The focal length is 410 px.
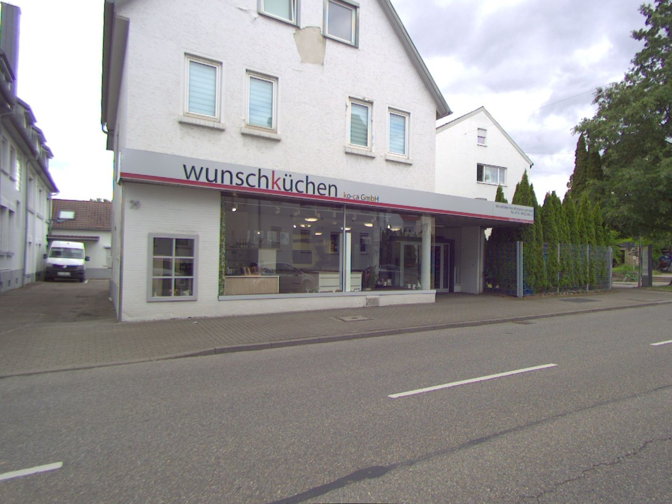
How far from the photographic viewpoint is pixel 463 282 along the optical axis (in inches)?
715

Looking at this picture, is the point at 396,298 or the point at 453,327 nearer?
the point at 453,327

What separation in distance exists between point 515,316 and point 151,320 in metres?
9.12

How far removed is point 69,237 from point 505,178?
34.7 meters

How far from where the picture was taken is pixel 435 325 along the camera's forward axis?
383 inches

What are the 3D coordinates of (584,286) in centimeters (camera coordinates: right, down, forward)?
(1142, 151, 1843)

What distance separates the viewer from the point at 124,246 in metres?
9.26

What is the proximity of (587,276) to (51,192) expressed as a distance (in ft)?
119

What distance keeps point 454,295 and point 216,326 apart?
9026 millimetres

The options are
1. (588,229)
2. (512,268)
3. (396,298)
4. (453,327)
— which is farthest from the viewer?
(588,229)

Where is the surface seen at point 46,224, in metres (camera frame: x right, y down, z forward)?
(-21.58, -1.94, 32.15)

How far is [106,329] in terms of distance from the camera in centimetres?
823

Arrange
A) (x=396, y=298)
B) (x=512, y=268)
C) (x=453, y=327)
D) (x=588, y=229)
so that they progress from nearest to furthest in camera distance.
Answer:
(x=453, y=327)
(x=396, y=298)
(x=512, y=268)
(x=588, y=229)

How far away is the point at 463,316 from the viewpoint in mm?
10548

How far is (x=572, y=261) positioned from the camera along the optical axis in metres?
17.9

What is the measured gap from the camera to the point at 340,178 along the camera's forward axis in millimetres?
11403

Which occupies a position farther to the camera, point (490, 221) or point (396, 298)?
point (490, 221)

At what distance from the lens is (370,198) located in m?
11.8

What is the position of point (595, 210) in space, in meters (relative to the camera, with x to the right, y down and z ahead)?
(12.68, -1.93, 19.58)

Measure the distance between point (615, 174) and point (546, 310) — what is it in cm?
1498

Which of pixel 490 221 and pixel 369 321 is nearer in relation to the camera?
pixel 369 321

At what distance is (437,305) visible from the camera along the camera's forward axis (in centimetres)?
1238

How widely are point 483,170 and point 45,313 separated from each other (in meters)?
30.4
